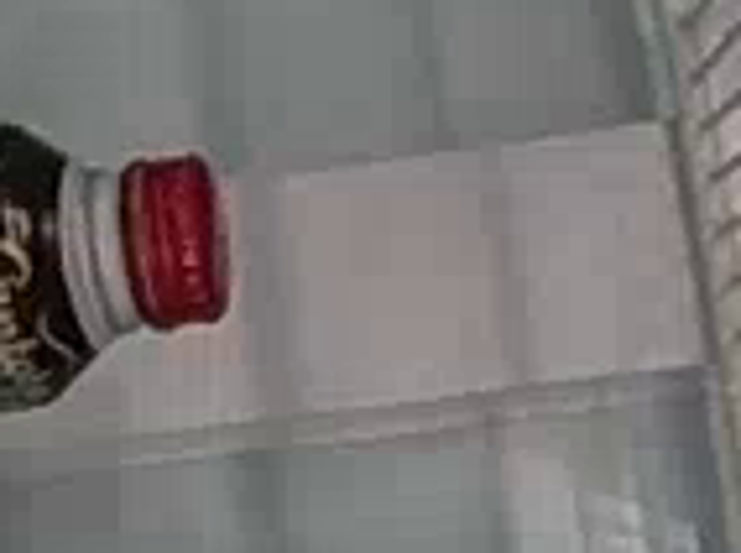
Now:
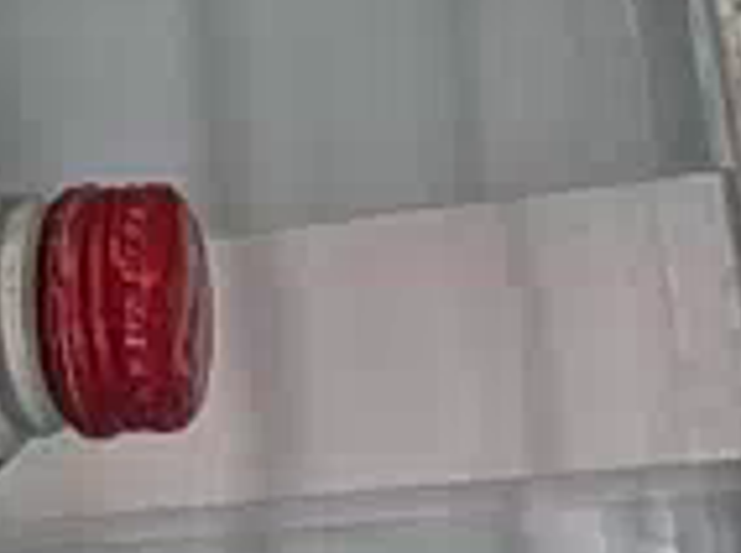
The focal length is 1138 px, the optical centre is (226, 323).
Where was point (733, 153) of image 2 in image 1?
[673, 103]
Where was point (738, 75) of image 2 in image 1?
[675, 36]
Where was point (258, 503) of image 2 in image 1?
[269, 421]
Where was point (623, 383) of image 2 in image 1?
[583, 305]
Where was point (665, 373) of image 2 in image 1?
[619, 295]
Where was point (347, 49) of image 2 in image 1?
[331, 19]
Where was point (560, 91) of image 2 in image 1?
[521, 52]
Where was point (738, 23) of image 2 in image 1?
out of view
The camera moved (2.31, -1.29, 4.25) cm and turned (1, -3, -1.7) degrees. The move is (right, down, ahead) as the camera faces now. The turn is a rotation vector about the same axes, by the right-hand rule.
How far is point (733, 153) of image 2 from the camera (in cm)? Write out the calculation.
In image 1: (673, 103)
Lens distortion: small
Without the rotation = (673, 103) rotated by (-1, 3, 1.7) degrees = (748, 133)
Disparity in y = 133 - 153 = -20 px
Pixels from centre = 133 - 323 = -190 px
Depth = (focal length * move down - pixels from centre * move ahead) / disparity = (1138 * (-1.29) - (-190) * 4.25) / (-20) = (-1468.02 - (-807.5)) / (-20) = -660.52 / (-20) = 33.0 cm
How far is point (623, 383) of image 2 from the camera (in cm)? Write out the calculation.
In image 1: (583, 305)
Lens distortion: small
Without the rotation = (583, 305) rotated by (-1, 3, 1.7) degrees = (650, 336)
Disparity in y = 336 - 383 = -47 px
Pixels from centre = 336 - 323 = 13 px
Depth = (focal length * move down - pixels from centre * move ahead) / disparity = (1138 * (-1.29) - 13 * 4.25) / (-47) = (-1468.02 - 55.25) / (-47) = -1523.27 / (-47) = 32.4 cm
